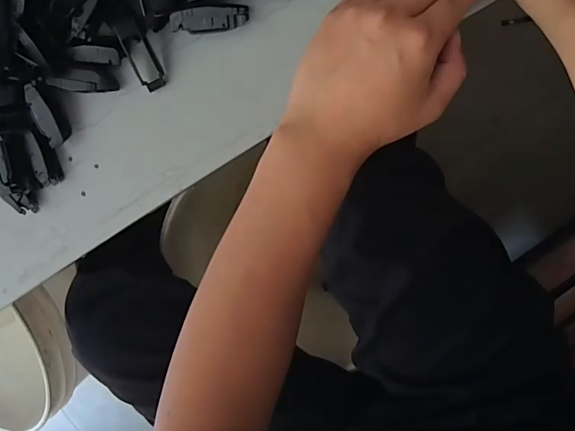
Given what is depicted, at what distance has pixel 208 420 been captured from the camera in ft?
0.77

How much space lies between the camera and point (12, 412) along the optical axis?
2.391 ft

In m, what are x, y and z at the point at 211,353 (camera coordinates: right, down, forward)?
(-0.040, 0.073, 0.241)

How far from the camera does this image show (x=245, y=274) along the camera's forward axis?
24.3cm

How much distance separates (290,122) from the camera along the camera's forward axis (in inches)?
10.19

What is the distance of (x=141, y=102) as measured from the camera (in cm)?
29.9

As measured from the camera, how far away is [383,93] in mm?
238

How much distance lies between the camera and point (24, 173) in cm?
30.3

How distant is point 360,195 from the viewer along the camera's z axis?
0.34 meters

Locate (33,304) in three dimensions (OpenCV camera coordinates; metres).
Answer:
(-0.374, 0.142, 0.618)

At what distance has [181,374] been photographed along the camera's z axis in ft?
0.81

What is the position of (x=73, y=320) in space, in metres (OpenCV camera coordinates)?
(-0.224, 0.115, 0.454)
